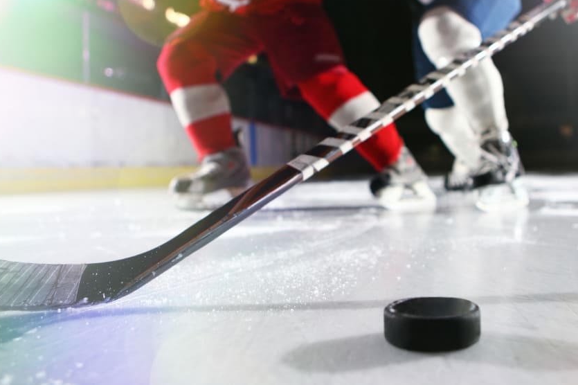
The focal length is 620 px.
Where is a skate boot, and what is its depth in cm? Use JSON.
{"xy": [212, 181], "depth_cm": 203.1}
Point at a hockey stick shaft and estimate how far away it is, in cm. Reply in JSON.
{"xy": [329, 151], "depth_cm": 119.0}
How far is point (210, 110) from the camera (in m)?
2.097
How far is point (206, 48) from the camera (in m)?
2.091
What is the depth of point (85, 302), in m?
0.904
